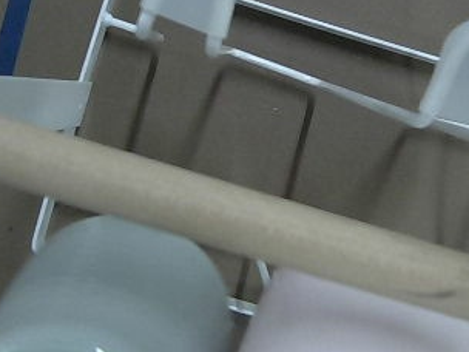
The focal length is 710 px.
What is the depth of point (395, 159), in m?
0.319
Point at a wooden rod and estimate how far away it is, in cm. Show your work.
Position in the image: (102, 179)
Edges: (332, 279), (349, 220)
Size in the image = √((349 - 332)² + (279 - 220)²) = 61 px
Actual size ≈ 1.3 cm
Depth = focal length · actual size / size in the image = 710 · 1.3 / 61 = 15.1 cm
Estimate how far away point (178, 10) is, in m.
0.162
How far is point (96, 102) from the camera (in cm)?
31.4
